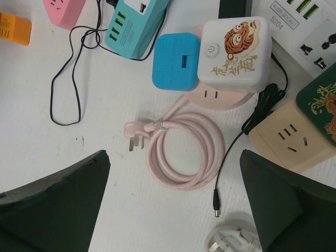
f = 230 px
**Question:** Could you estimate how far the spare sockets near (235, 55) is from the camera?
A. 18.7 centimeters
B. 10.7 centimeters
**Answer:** A. 18.7 centimeters

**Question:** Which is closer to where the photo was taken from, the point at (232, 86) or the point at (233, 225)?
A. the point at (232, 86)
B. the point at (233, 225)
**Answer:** A. the point at (232, 86)

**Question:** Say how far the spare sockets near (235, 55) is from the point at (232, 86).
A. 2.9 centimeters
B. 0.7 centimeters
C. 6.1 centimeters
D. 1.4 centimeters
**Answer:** A. 2.9 centimeters

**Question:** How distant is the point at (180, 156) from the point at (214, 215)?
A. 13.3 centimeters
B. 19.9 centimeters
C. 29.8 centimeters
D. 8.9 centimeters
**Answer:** D. 8.9 centimeters

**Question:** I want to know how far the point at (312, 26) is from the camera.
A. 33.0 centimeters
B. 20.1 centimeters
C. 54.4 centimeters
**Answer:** B. 20.1 centimeters

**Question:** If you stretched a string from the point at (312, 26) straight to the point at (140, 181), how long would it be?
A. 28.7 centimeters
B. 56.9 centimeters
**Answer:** A. 28.7 centimeters

